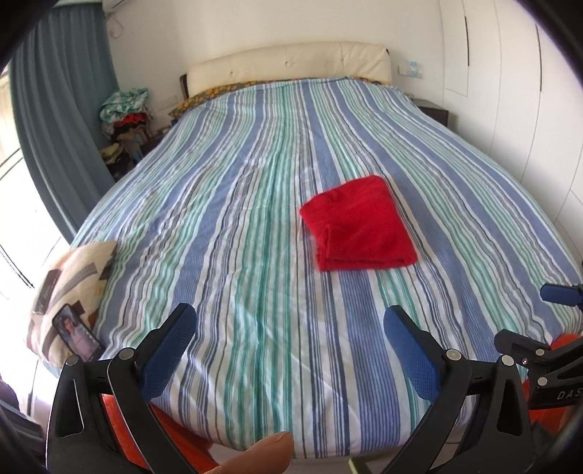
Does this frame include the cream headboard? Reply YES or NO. YES.
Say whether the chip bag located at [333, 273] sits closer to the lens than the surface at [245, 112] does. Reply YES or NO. There isn't a chip bag in this view.
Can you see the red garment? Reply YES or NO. YES.
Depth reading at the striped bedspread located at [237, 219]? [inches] It's roughly 22.1 in from the lens.
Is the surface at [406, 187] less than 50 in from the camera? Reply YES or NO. YES.
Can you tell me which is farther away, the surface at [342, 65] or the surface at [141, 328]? Probably the surface at [342, 65].
